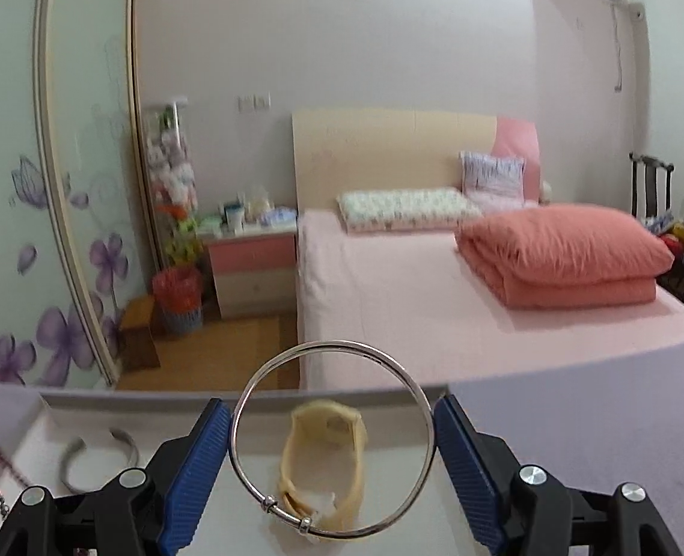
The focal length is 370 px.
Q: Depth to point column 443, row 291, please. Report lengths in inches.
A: 44.5 inches
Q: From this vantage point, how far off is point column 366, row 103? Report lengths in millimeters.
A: 1900 millimeters
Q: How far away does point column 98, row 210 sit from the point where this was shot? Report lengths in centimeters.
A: 139.0 centimeters
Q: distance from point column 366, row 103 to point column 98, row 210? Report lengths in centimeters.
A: 147.7 centimeters
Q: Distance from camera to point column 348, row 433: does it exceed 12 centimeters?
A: yes
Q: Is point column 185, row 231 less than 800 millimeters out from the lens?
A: no
